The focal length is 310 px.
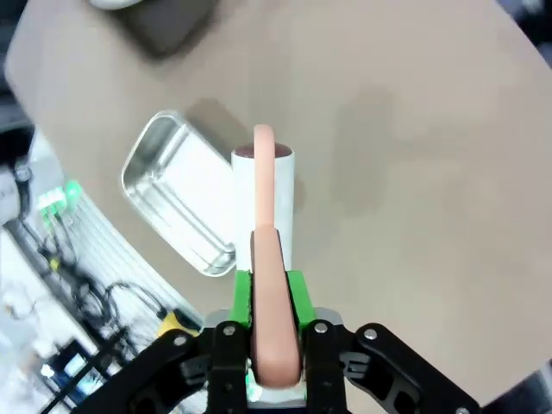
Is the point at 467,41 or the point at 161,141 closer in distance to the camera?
the point at 467,41

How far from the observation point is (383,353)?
0.326ft

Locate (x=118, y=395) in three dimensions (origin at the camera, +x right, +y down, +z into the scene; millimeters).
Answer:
(-49, 57, 77)

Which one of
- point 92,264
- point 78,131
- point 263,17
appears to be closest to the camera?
point 263,17

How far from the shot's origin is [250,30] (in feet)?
1.05

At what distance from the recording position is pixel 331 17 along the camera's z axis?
293 mm

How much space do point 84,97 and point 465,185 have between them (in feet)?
1.79

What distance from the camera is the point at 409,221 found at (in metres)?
0.34

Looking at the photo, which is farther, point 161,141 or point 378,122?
point 161,141

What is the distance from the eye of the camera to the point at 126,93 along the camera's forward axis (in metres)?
0.39

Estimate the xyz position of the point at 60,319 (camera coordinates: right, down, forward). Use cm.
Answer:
(-70.2, 35.0, 80.2)

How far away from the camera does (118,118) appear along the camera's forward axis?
0.40 metres

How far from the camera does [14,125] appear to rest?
1.46m

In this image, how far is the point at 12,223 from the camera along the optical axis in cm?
79.1

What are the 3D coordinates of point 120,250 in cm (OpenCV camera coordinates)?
(-37.0, 9.2, 67.3)

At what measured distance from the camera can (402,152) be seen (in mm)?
319

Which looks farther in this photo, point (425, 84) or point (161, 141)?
point (161, 141)

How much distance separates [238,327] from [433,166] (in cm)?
28.8

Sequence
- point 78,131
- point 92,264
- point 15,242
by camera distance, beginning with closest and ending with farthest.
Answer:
point 78,131, point 92,264, point 15,242

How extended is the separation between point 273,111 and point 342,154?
0.09 metres

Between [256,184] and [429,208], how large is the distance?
23.1 cm

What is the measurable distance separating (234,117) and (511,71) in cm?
33.1

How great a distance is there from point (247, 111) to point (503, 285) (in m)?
0.39
